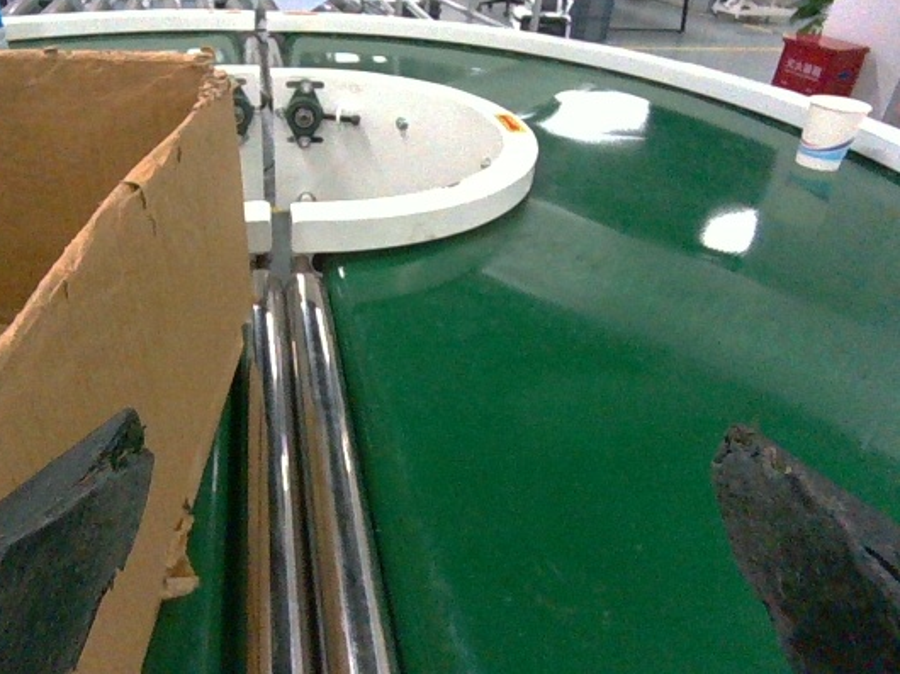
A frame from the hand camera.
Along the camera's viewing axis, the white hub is 106.0 centimetres out.
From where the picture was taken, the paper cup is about 88.8 centimetres away.
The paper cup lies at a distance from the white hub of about 57.6 centimetres.
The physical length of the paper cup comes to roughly 9.9 centimetres.
